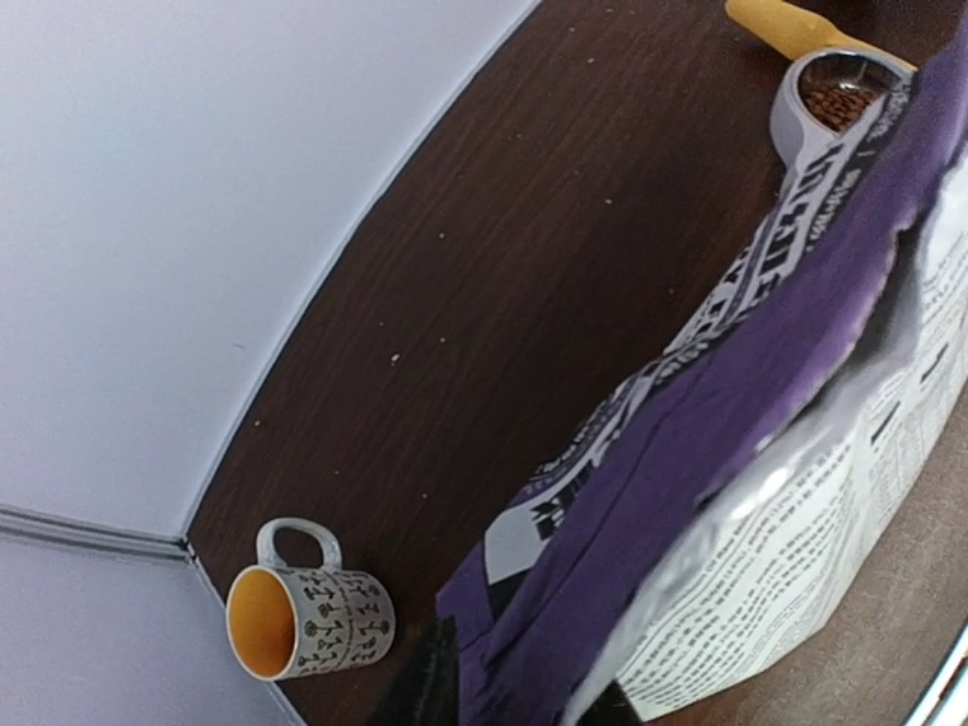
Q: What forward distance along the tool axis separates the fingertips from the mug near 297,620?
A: About 5.7 inches.
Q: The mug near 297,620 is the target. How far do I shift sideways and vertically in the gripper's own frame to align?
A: Move 5.5 inches to the left and 7.4 inches down.
